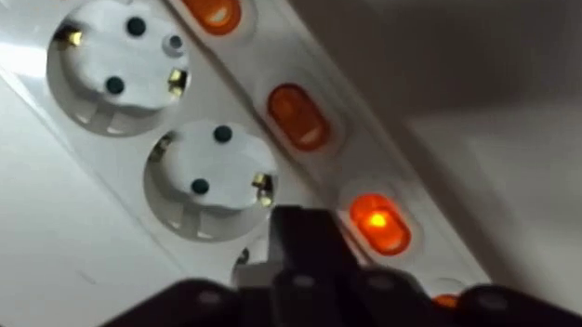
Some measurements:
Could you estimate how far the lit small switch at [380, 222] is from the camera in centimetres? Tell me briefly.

21 centimeters or so.

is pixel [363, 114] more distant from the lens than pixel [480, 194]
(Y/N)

N

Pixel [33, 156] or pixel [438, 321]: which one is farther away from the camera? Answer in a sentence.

I think pixel [33, 156].

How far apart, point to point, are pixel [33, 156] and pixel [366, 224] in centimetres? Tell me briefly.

Estimated: 12 centimeters.

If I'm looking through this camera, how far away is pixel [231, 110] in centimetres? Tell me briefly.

Maybe 19 centimeters.

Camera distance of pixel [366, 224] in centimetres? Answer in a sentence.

The camera is 21 centimeters from pixel [366, 224].

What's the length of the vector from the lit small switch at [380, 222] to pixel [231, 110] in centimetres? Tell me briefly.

About 6 centimeters.

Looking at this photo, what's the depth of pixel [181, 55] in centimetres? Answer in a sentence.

Pixel [181, 55] sits about 20 centimeters away.

